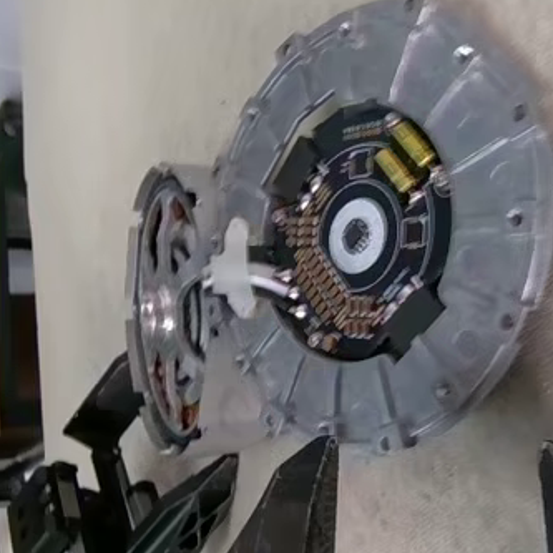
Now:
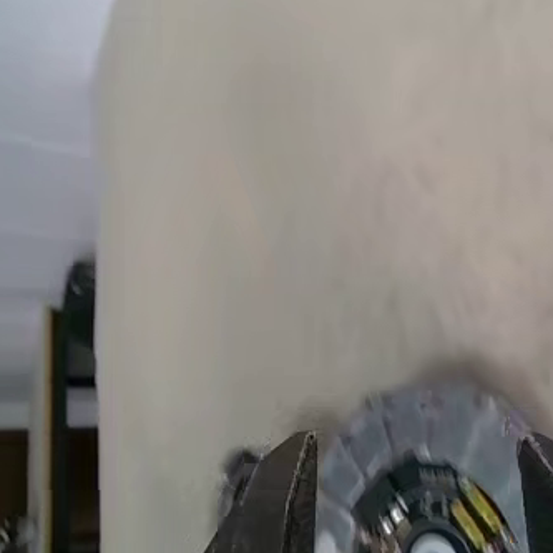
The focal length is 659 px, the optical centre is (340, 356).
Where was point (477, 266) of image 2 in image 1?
out of view
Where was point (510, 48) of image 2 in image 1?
out of view
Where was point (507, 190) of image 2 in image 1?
out of view
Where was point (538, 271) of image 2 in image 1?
out of view
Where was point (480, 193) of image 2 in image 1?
out of view
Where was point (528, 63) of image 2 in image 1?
out of view
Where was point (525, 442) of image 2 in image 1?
on the gripper
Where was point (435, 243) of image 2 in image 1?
out of view
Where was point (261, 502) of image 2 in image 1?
on the gripper
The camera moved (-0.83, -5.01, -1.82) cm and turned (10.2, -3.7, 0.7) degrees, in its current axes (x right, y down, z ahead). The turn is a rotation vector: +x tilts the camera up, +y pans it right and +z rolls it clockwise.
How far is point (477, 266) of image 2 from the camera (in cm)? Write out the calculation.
Same point in image 1: out of view, so can't triangulate
Depth by eye ≈ 17.8 cm
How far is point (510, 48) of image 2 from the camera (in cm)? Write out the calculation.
Same point in image 1: out of view, so can't triangulate
Depth by eye ≈ 16.9 cm
